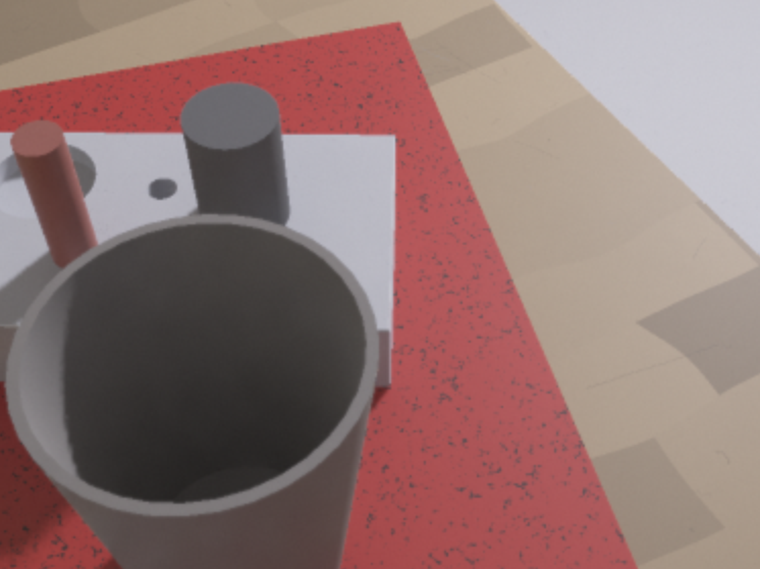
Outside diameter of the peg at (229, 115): 31 mm
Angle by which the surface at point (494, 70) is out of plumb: 90°
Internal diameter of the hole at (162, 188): 11 mm
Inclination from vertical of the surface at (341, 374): 7°
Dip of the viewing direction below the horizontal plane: 50°
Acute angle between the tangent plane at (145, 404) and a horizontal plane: 83°
